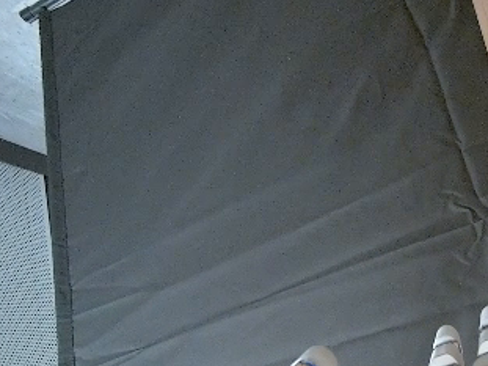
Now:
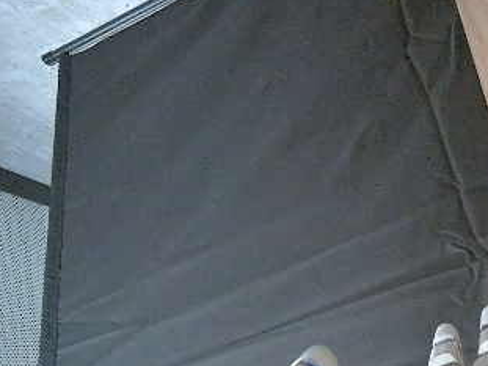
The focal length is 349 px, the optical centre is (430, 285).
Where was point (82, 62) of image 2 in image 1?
[63, 17]
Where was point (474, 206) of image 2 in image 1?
[476, 165]
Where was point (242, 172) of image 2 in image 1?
[240, 133]
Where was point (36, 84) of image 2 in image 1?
[16, 43]
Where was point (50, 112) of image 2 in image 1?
[35, 73]
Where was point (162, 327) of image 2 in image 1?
[173, 292]
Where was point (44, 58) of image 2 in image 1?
[22, 15]
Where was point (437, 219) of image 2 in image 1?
[439, 178]
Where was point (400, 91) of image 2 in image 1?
[399, 44]
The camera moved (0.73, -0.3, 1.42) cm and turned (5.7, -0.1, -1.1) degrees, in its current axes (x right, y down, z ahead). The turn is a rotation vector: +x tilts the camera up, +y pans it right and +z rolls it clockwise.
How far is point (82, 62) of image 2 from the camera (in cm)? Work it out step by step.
In image 1: (63, 17)
Lens distortion: small, but non-square pixels can throw off triangulation
Estimated depth ≈ 79.3 cm
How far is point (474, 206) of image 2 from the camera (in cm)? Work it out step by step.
In image 1: (476, 165)
Lens distortion: small, but non-square pixels can throw off triangulation
Estimated depth ≈ 54.1 cm
